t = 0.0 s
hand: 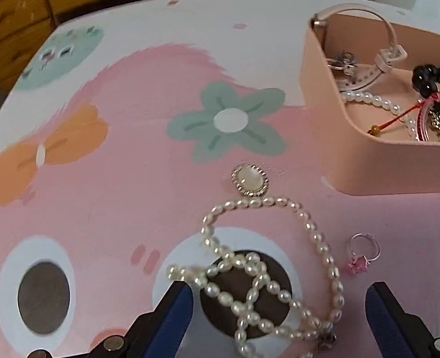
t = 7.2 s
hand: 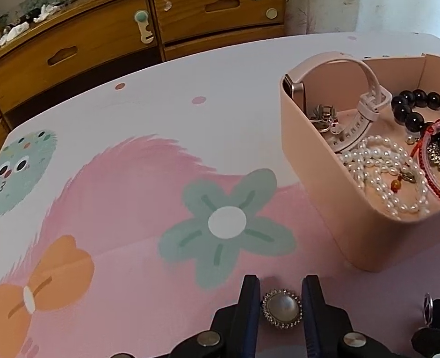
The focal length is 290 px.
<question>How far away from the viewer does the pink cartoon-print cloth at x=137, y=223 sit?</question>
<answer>Around 6.5 inches.</answer>
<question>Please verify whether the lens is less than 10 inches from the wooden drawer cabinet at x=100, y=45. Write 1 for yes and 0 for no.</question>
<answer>0</answer>
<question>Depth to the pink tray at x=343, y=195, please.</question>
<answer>About 4.5 inches.</answer>
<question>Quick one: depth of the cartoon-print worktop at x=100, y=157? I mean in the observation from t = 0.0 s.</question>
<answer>Looks like 6.7 inches.</answer>
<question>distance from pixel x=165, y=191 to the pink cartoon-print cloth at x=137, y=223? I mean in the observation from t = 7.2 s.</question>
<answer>Roughly 1.1 inches.</answer>
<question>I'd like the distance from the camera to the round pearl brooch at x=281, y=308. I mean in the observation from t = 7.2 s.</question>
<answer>Somewhere near 4.5 inches.</answer>
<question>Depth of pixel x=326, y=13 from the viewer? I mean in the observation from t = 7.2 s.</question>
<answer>That's 20.6 inches.</answer>
